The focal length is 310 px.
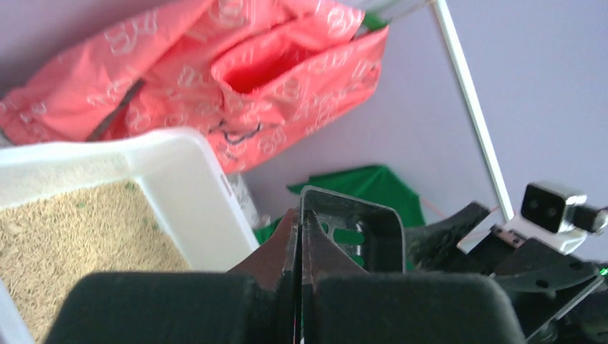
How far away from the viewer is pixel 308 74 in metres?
0.440

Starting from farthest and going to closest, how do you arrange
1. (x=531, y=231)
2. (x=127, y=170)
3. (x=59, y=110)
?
(x=127, y=170)
(x=59, y=110)
(x=531, y=231)

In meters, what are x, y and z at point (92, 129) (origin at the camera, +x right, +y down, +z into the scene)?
(-0.286, -0.062, 0.409)

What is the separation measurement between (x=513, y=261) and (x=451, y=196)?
1.414ft

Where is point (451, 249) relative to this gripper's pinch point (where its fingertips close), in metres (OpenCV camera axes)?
(0.159, 0.061, 0.180)

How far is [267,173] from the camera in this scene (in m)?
0.818

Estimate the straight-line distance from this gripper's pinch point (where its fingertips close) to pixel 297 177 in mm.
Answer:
647

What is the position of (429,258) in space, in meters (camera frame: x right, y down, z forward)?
(0.129, 0.087, 0.321)

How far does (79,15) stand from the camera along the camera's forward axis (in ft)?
1.194

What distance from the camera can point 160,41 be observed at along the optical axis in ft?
1.092

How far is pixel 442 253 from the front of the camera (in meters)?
0.327

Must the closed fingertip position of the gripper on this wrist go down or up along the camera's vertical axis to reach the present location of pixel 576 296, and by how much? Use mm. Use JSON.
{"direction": "down", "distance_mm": 73}

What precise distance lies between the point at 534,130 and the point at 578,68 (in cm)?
12.3

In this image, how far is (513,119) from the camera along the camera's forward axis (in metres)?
0.603

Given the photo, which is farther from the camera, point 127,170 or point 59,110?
point 127,170

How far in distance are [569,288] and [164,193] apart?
21.11 inches

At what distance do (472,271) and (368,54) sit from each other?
0.336m

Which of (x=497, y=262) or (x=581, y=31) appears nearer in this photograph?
(x=497, y=262)

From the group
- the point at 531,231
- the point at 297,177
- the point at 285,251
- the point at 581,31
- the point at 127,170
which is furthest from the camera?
the point at 297,177

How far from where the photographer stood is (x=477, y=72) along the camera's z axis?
23.97 inches

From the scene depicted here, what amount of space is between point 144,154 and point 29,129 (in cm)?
13.3

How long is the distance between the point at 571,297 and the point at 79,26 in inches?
22.82

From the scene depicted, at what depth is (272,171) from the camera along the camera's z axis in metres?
0.812

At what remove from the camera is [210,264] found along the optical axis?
1.755ft

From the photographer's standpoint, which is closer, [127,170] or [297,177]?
[127,170]

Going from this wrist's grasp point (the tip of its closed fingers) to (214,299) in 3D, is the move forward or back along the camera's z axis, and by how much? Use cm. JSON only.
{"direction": "back", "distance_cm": 11.8}

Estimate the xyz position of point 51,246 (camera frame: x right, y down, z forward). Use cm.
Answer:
(-31.3, 8.8, 37.5)
